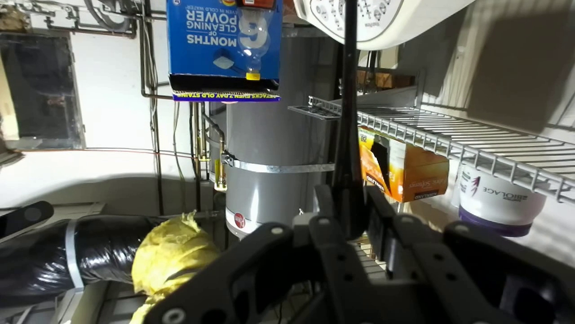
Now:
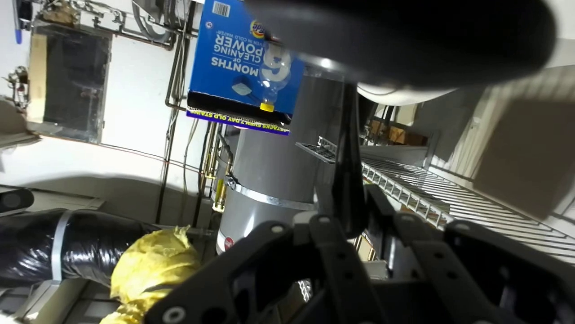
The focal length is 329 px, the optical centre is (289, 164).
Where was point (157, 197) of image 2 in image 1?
[156, 190]
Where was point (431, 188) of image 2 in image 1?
[427, 125]
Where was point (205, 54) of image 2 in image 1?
[178, 33]
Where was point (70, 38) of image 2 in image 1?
[26, 45]
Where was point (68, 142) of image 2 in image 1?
[52, 153]
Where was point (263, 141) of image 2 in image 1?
[252, 112]
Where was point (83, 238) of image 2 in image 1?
[95, 243]
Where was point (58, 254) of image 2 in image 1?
[74, 263]
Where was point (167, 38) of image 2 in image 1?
[128, 26]
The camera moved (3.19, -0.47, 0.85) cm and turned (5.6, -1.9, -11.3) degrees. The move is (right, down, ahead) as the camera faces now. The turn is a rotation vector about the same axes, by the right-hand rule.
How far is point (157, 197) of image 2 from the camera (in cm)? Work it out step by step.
In image 1: (156, 190)
Lens distortion: small
Corrected for the turn = (156, 190) rotated by (-5.6, 1.9, 11.3) degrees = (162, 196)
Shift in x = 162 - 157 = 5 px, too small to triangulate
Depth ≈ 247.1 cm
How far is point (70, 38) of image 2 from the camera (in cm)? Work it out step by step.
In image 1: (26, 45)
Lens distortion: small
Corrected for the turn = (26, 45) rotated by (-5.6, 1.9, 11.3) degrees = (76, 38)
Shift in x = 76 - 70 = 6 px, too small to triangulate
Depth ≈ 218.9 cm
